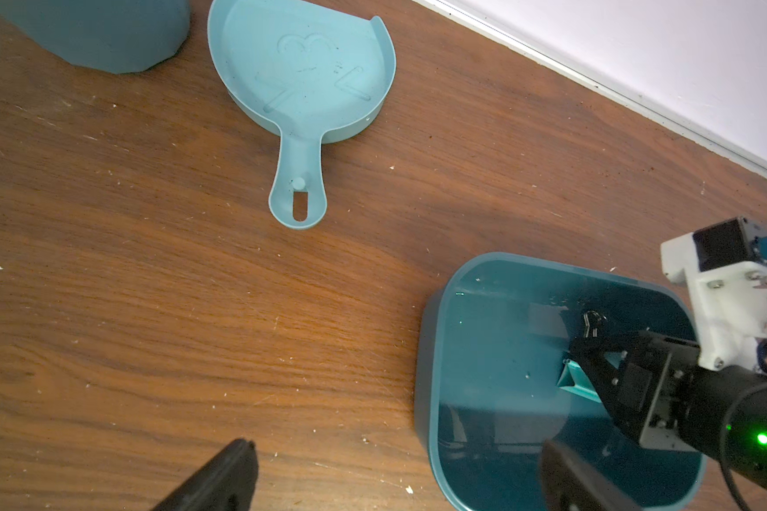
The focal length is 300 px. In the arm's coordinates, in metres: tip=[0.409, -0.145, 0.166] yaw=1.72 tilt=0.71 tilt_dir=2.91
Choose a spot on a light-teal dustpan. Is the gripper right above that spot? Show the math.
Light-teal dustpan: pixel (303, 60)
Where the gripper would land: (335, 375)
Offset right in the picture ≈ -0.038 m
Offset up in the picture ≈ 0.245 m
Picture right, in the arm's axes = (cos(yaw), sin(yaw)) = (cos(1.72), sin(1.72)) = (-0.149, 0.989)
Picture up, in the arm's axes = (-sin(yaw), cos(yaw)) = (-0.989, -0.149)
Move = offset right · picture right + offset up · picture up = -0.038 · (-0.149, 0.989) + 0.245 · (-0.989, -0.149) = (-0.237, -0.074) m
Goal = tip + move = (0.409, -0.145) + (-0.237, -0.074) = (0.172, -0.219) m
Distance to move = √((-0.237)² + (-0.074)²) = 0.248 m
Lined up (within 0.02 m)? 0.248 ≥ 0.02, so no
